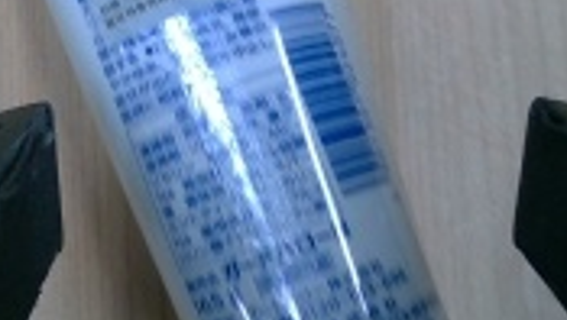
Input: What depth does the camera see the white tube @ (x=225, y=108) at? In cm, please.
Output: 11 cm
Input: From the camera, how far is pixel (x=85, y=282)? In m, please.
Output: 0.13 m
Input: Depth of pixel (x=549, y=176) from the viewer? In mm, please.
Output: 95 mm
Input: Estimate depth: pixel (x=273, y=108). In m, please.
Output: 0.11 m
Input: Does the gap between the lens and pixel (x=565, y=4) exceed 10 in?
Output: nope
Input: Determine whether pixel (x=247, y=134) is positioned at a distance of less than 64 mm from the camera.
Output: nope
